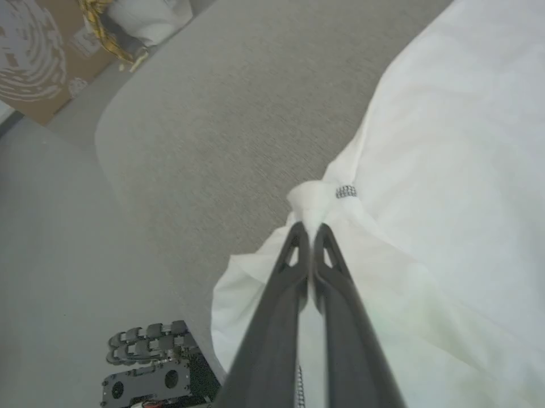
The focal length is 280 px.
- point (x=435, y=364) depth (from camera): 133 mm
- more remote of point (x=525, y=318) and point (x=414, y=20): point (x=414, y=20)
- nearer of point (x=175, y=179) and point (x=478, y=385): point (x=478, y=385)
